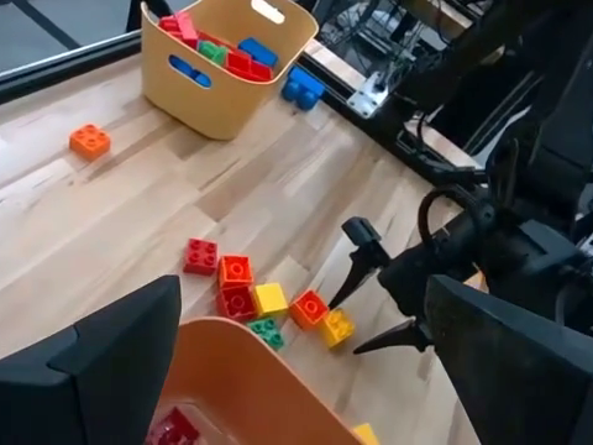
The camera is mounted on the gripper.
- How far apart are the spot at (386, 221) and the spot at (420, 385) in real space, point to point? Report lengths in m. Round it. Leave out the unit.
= 0.24
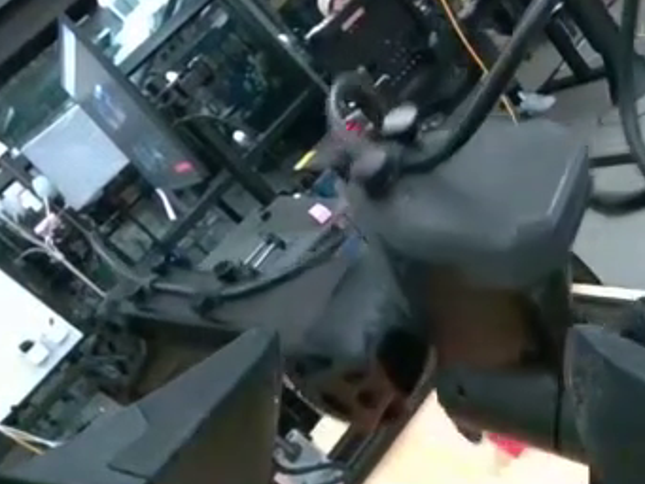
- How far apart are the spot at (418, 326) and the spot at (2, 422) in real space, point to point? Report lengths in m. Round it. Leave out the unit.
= 3.13
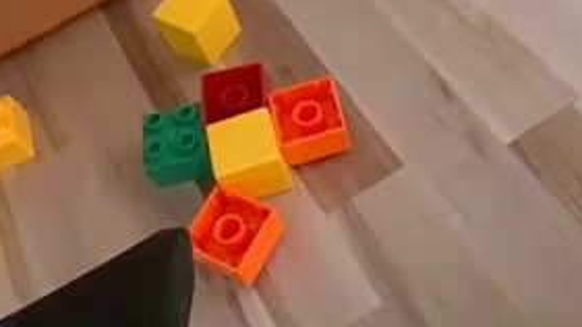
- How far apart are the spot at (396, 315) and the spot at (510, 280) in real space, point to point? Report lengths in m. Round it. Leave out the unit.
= 0.05
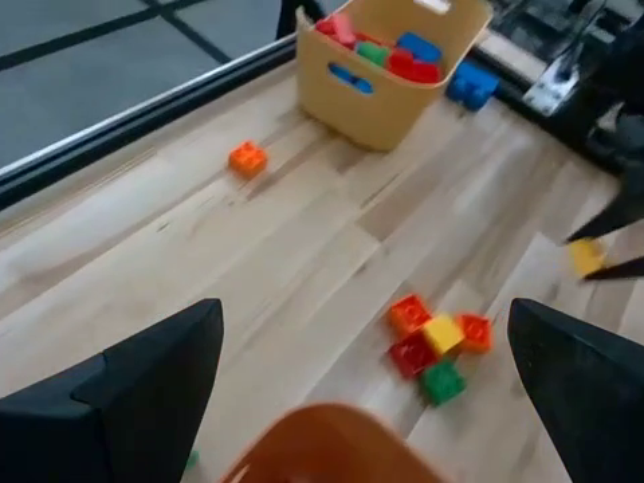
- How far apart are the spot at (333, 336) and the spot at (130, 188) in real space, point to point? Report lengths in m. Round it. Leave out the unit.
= 0.25
